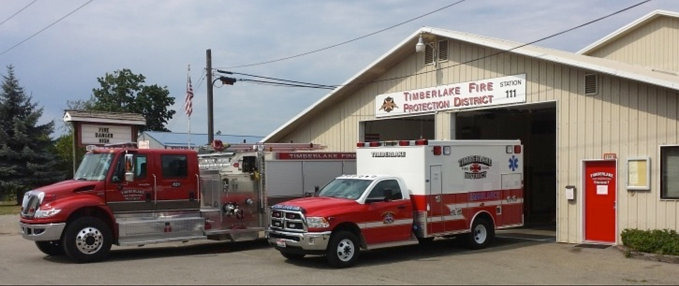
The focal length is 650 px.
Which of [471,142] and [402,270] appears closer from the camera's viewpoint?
[402,270]

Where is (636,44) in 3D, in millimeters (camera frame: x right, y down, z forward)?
(11663, -3867, 25391)

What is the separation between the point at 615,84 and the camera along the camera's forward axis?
50.9 feet

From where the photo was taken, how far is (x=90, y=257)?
1355 centimetres

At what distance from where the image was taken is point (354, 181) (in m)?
14.4

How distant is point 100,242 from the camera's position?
13648 mm

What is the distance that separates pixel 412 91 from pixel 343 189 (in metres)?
7.22

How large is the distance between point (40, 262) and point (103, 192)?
1910 millimetres

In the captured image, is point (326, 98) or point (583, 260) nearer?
point (583, 260)

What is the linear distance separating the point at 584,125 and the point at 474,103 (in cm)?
336

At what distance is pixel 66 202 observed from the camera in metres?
13.4

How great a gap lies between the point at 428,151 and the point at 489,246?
3.45 m

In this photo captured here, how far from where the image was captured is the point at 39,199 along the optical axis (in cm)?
1352

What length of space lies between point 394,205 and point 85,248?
21.5 feet

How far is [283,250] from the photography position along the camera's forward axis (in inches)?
521

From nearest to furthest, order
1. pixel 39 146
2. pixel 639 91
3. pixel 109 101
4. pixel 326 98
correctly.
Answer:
pixel 639 91
pixel 326 98
pixel 39 146
pixel 109 101

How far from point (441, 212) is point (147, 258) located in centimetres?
666

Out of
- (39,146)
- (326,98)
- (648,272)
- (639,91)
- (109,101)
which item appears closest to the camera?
(648,272)

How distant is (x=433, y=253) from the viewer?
14.9 metres

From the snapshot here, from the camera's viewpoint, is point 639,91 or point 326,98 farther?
point 326,98

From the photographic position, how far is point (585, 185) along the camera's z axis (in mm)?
16250

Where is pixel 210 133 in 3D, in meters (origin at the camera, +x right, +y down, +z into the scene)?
(-5.29, -0.41, 26.47)

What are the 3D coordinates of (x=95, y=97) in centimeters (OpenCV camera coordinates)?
(-2901, -542, 7706)
